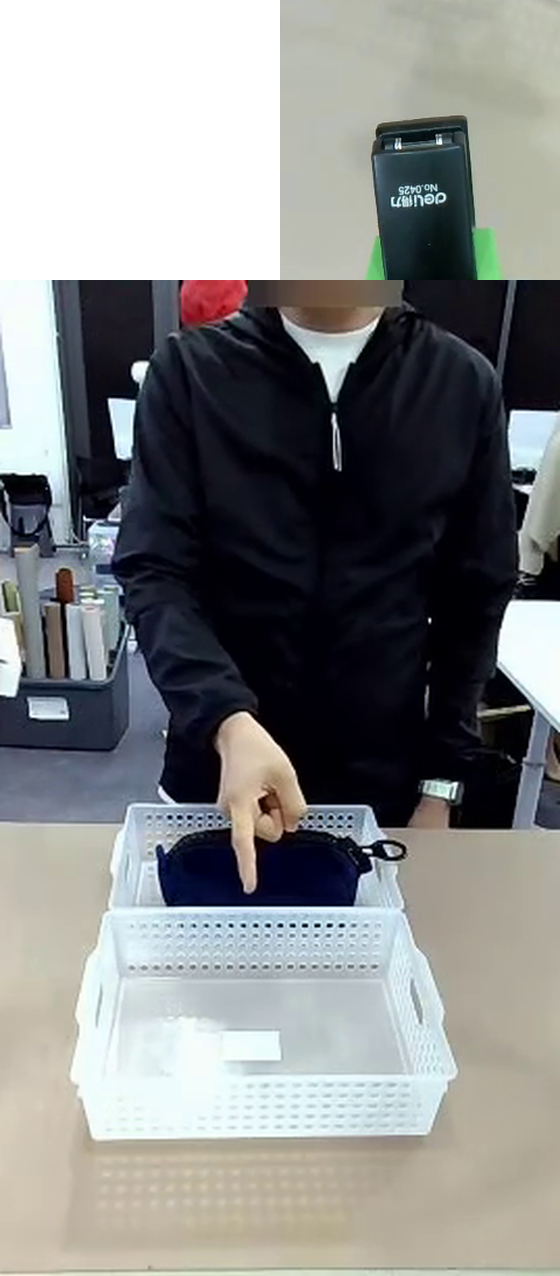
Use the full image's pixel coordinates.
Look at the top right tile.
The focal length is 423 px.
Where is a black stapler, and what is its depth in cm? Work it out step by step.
Position in the image: (422, 264)
Endpoints: (383, 266), (475, 258)
Span in pixels = √((475 − 383)² + (266 − 258)²) = 92 px
Actual span ≈ 2.7 cm
Distance from the camera = focal length × actual span ÷ span in pixels = 423 × 2.7 ÷ 92 = 12.4 cm
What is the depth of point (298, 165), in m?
0.38
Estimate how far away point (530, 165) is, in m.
0.34
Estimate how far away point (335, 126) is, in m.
0.36
